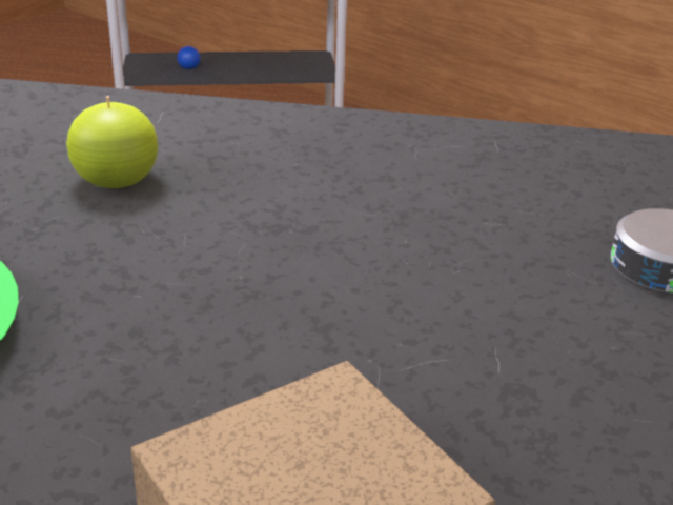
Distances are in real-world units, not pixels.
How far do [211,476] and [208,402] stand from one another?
0.411 ft

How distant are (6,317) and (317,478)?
0.29 metres

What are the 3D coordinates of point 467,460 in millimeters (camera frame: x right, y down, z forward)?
(81, 128, 574)

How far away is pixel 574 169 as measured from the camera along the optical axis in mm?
921

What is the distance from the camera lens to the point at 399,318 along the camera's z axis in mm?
699

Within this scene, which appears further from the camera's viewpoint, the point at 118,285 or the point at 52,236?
the point at 52,236

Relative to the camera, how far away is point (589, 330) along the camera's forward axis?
693mm

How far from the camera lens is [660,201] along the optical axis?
2.852 ft

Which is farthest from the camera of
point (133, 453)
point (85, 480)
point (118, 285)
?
point (118, 285)

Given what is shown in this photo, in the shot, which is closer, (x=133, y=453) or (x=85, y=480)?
(x=133, y=453)

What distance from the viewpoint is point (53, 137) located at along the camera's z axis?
950 millimetres

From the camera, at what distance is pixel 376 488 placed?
48.6 cm

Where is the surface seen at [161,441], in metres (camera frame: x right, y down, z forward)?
(-0.096, 0.104, 0.511)

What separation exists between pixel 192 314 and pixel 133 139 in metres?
0.20

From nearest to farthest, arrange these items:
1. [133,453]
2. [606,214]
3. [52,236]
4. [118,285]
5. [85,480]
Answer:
[133,453] → [85,480] → [118,285] → [52,236] → [606,214]

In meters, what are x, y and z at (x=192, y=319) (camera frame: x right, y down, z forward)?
(-0.106, 0.049, 0.691)

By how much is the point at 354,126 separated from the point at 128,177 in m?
0.27

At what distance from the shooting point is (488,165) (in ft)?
3.03

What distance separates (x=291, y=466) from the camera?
49.8cm

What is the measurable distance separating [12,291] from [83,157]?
0.18m

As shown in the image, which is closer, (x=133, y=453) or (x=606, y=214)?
(x=133, y=453)

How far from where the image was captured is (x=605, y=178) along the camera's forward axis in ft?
2.98

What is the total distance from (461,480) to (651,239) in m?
0.34
